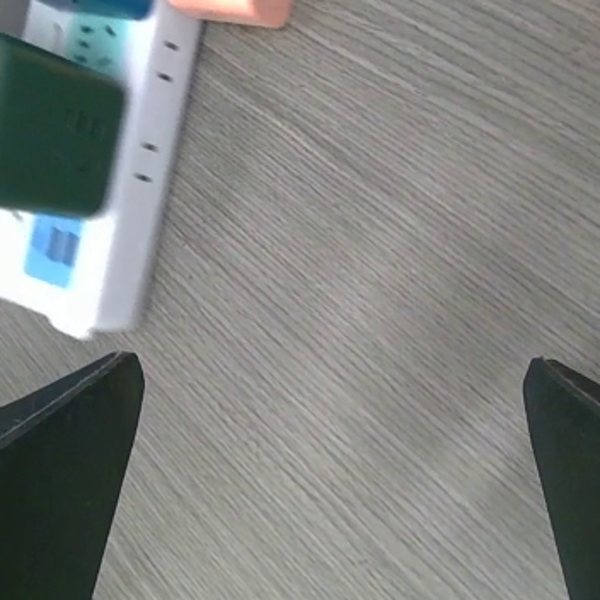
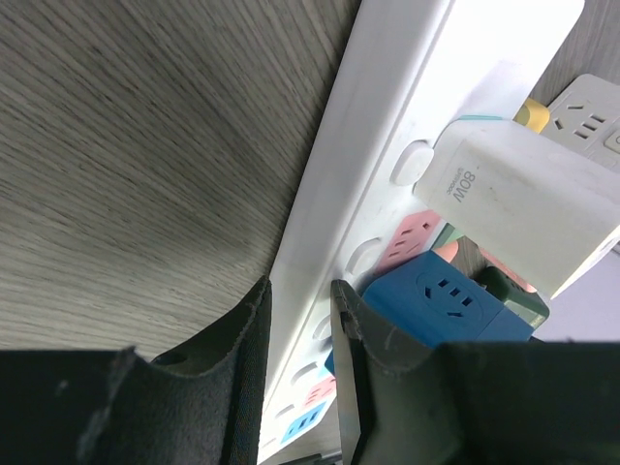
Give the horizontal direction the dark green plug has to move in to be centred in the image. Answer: left
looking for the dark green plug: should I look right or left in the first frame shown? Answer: left
